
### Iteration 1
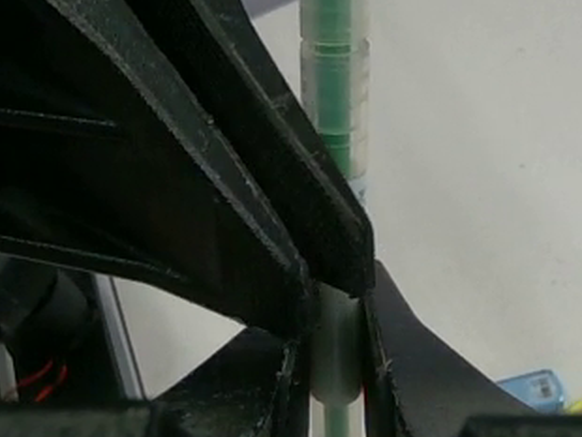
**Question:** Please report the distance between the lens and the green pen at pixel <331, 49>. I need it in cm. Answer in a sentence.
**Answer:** Its depth is about 10.0 cm.

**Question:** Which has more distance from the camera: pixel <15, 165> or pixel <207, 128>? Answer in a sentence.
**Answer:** Pixel <15, 165>, it's more distant.


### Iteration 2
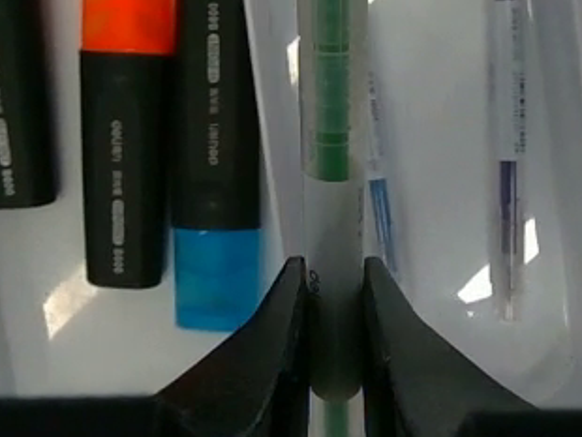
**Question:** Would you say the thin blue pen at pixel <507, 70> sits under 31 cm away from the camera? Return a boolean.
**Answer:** True

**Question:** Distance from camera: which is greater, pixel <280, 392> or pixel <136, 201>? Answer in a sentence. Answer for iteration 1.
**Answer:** Pixel <136, 201> is deeper.


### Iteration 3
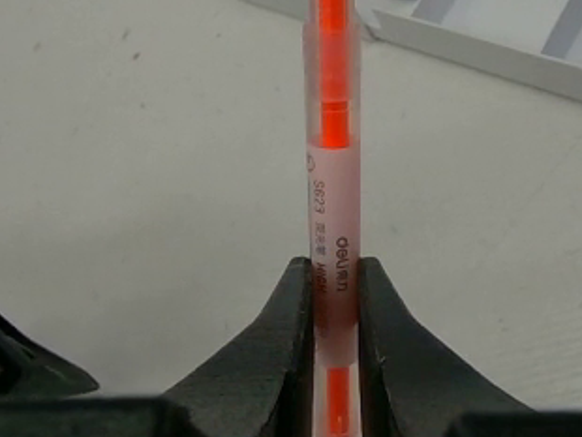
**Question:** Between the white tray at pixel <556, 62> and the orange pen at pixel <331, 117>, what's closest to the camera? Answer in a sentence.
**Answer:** The orange pen is closer to the camera.

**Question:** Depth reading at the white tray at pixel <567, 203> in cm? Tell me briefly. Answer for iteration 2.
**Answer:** About 21.7 cm.


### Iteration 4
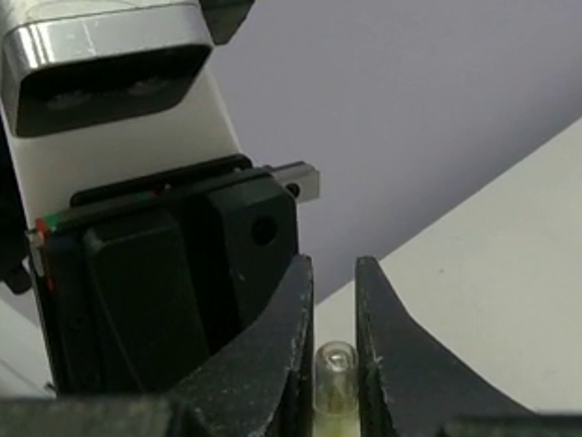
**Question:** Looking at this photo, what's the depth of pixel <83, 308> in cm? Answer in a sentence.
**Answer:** I'd estimate 17.7 cm.

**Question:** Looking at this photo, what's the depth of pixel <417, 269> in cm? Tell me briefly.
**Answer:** About 76.0 cm.


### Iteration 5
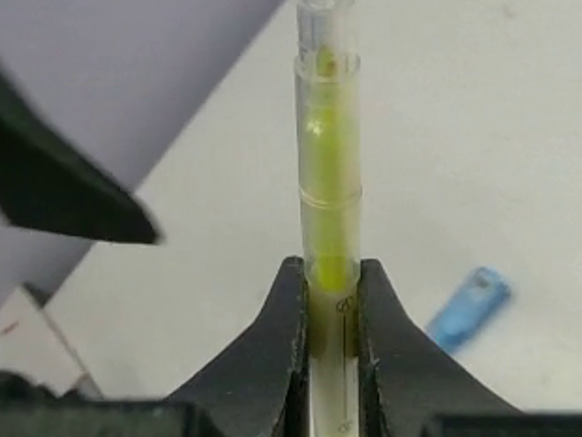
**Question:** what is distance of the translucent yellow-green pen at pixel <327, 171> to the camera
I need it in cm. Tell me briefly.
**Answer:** 11.0 cm or so.

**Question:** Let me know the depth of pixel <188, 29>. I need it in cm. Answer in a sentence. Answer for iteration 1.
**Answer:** I'd estimate 10.7 cm.

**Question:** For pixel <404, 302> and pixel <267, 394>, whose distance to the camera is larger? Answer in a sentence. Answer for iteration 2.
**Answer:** Pixel <404, 302> is the farther one.

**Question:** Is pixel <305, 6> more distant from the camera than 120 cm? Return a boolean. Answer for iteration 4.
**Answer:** False

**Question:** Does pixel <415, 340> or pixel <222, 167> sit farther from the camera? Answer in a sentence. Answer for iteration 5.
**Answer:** Pixel <222, 167> is deeper.

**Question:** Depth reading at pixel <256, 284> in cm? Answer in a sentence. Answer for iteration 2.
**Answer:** It's 23.5 cm away.

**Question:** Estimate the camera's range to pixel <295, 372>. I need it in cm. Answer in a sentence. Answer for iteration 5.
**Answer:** It's 9.4 cm away.

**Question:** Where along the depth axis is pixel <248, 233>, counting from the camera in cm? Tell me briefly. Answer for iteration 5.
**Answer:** Approximately 65.1 cm.

